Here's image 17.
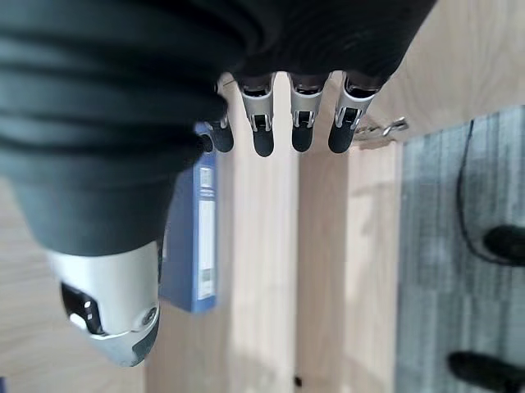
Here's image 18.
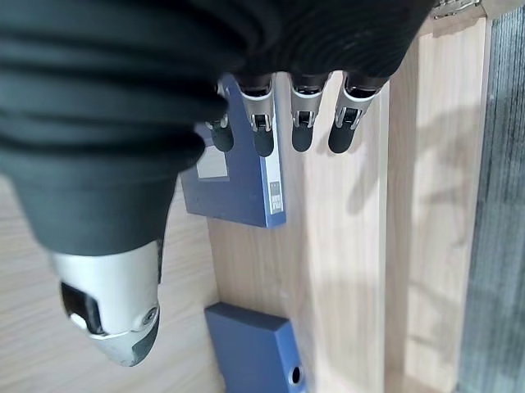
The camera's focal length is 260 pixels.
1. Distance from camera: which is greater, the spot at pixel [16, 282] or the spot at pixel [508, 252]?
The spot at pixel [508, 252]
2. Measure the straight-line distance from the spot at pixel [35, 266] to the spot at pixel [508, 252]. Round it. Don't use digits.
Eighty-four centimetres
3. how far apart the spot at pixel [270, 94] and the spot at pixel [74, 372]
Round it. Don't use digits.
Forty-eight centimetres
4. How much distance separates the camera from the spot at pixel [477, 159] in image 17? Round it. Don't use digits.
Fifty-four centimetres
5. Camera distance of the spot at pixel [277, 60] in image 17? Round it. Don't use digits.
Eight centimetres
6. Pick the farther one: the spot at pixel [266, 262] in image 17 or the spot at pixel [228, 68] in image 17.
The spot at pixel [266, 262] in image 17
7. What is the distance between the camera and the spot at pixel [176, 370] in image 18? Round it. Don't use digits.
Fifty-one centimetres
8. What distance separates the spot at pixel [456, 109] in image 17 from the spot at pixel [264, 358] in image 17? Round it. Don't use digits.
Fifty-one centimetres
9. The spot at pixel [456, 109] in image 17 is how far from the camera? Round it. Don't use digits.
Forty-five centimetres
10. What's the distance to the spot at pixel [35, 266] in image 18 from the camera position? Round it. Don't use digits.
Thirty-five centimetres
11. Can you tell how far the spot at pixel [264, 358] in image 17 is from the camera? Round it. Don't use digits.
Thirty-five centimetres
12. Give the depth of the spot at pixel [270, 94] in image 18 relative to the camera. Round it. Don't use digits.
Thirteen centimetres
